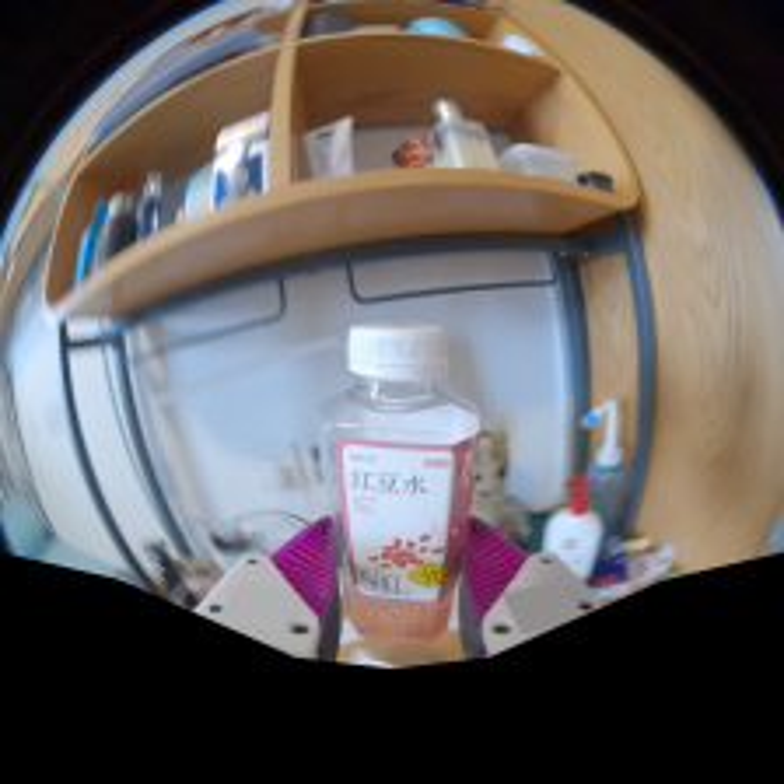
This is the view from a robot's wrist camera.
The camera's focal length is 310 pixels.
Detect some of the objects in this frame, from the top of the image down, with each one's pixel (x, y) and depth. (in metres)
- clear glass bottle: [456, 141], 0.196 m
- white tube: [330, 148], 0.222 m
- clear plastic container: [523, 159], 0.208 m
- plush toy: [491, 502], 0.382 m

